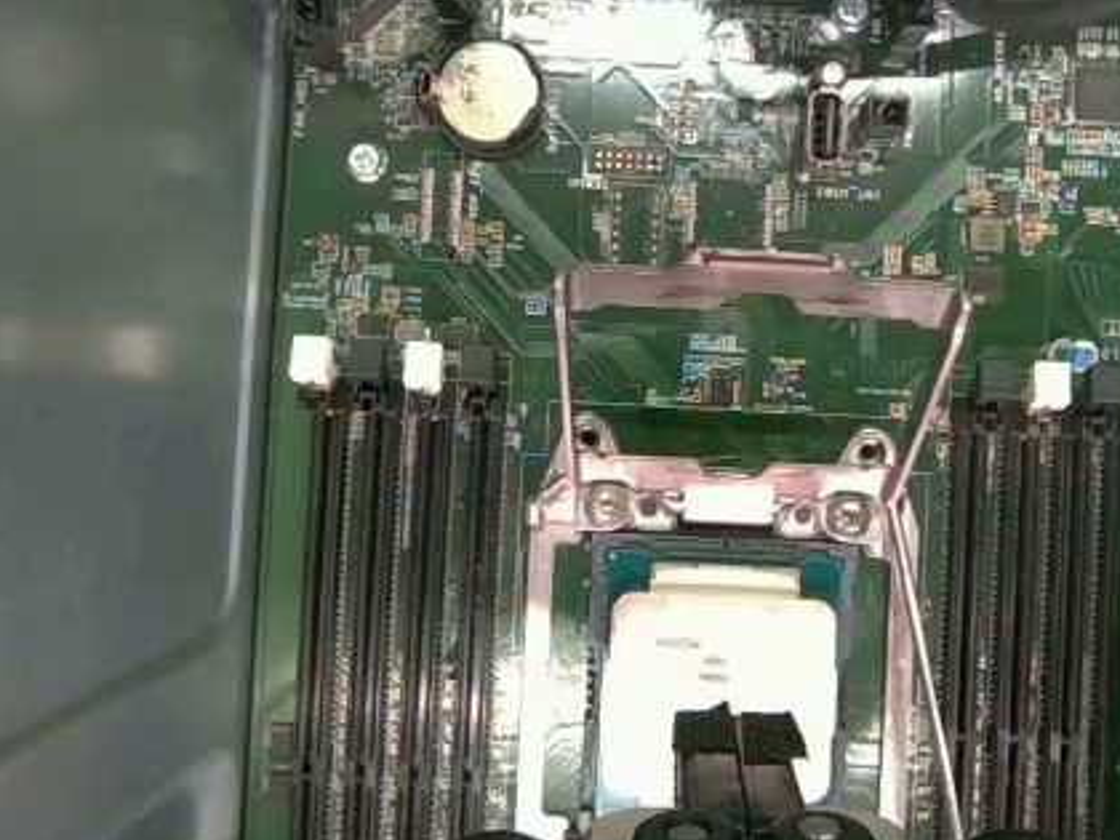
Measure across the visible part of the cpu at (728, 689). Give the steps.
True span ≈ 4.6 cm
Edge pixels: (598, 689), (838, 689)
Span in the image = 838 − 598 = 240 px
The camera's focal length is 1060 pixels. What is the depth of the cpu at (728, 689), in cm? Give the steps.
Depth = focal length × true span ÷ span in the image = 1060 × 4.6 ÷ 240 = 20.3 cm
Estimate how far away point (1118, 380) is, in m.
0.193
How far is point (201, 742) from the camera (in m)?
0.191
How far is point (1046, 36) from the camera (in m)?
0.215
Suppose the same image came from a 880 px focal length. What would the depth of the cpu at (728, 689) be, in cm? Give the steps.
Depth = focal length × true span ÷ span in the image = 880 × 4.6 ÷ 240 = 16.9 cm
